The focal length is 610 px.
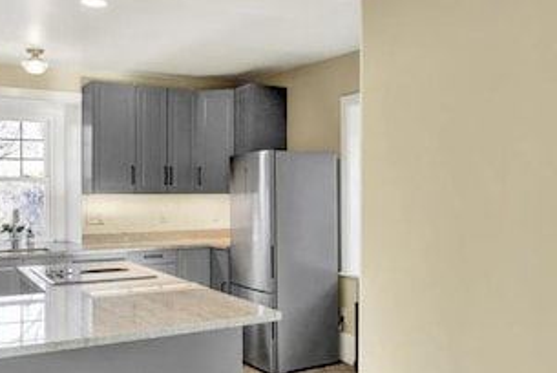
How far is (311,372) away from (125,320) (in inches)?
113

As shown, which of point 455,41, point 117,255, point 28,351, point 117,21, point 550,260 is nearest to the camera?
point 28,351

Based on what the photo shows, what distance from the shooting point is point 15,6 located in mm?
3795

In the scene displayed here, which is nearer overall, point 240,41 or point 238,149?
point 240,41

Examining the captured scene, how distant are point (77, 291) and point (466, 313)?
1745 mm

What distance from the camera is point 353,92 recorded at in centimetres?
479

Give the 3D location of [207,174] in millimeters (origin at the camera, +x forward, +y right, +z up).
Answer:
(5755, -647, 106)

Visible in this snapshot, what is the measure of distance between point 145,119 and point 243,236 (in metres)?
1.47

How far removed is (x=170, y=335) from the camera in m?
2.17

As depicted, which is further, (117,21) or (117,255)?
(117,255)

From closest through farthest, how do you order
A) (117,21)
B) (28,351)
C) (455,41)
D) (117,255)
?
(28,351) < (455,41) < (117,21) < (117,255)

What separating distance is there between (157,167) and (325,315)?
2.03 meters

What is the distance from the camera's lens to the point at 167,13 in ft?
12.8

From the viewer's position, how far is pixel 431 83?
2918mm

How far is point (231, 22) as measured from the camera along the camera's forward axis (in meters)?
4.08

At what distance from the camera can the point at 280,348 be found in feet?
15.4

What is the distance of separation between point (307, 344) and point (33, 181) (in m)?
2.79

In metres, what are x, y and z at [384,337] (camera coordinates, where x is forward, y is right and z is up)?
(3.22, 0.57, -0.80)

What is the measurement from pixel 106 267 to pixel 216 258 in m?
1.69

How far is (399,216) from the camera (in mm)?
3137

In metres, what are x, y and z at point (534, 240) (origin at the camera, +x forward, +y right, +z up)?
(2.40, 1.03, -0.22)

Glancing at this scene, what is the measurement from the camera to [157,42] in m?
4.65

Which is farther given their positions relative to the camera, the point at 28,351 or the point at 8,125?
the point at 8,125
